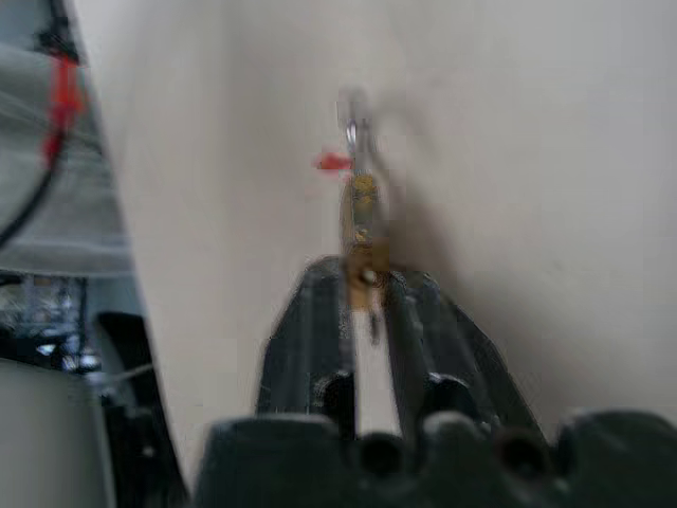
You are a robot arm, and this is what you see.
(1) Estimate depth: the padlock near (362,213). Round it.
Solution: 11cm
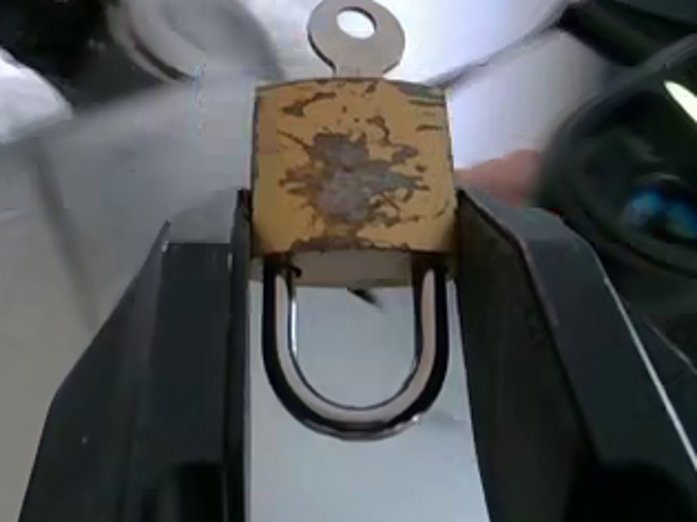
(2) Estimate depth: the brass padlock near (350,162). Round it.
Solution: 10cm
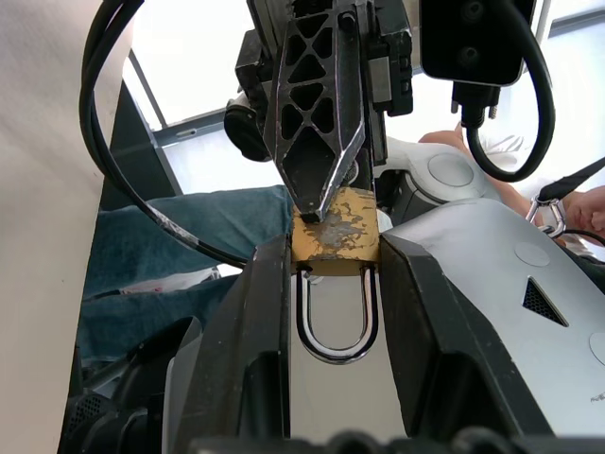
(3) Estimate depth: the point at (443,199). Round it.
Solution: 29cm
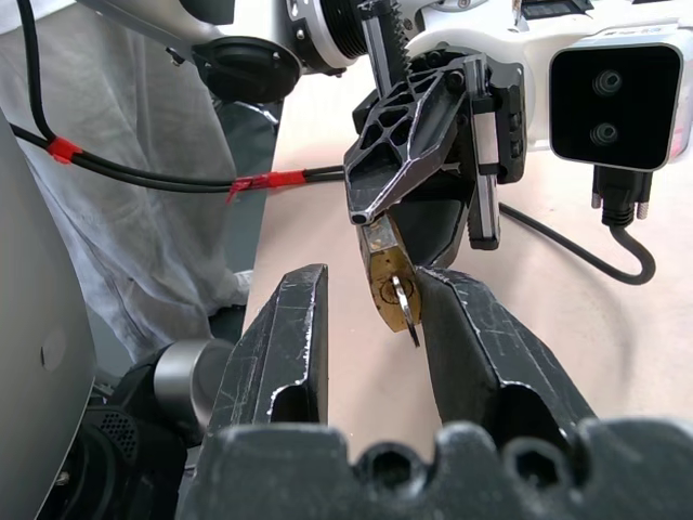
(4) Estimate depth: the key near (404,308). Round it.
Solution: 9cm
